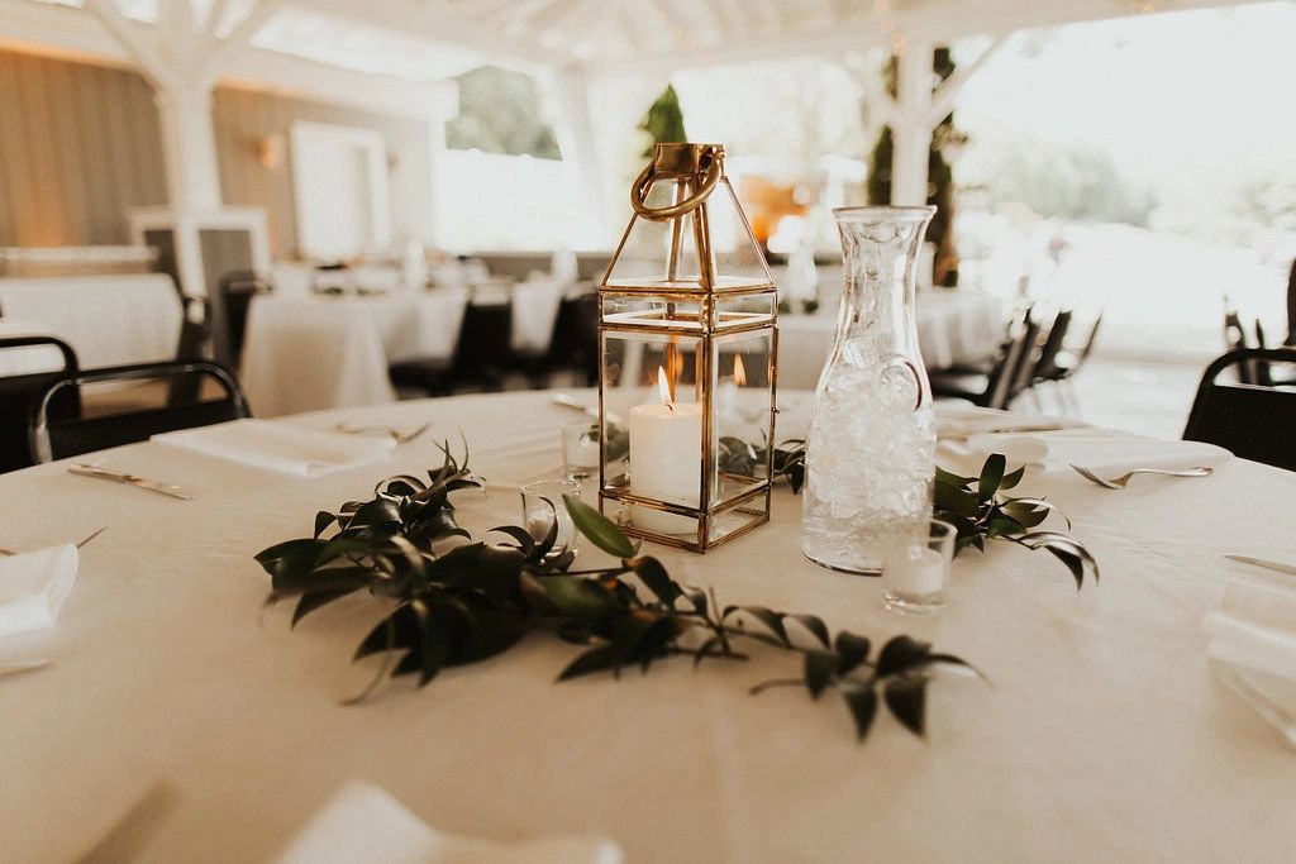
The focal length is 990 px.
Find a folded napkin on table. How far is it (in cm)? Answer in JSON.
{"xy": [1080, 452], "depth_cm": 97.9}
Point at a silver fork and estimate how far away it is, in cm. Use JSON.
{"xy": [1140, 471], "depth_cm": 92.2}
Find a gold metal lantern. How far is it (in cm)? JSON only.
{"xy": [685, 358], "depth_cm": 72.3}
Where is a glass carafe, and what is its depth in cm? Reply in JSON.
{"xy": [871, 401], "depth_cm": 67.5}
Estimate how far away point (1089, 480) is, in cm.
92.3
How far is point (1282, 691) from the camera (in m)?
0.550
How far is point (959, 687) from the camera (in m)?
0.553
